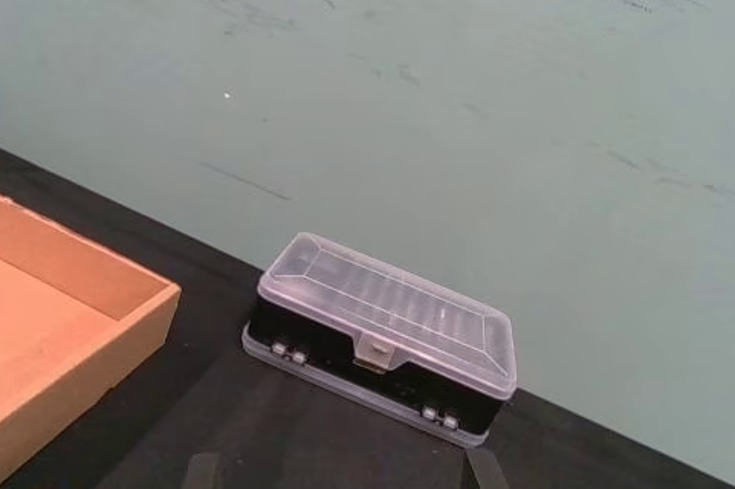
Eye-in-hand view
The longest side of the box located at [414, 350] is approximately 15.2cm.
The camera is separated from the box located at [414, 350] by 33.0cm.
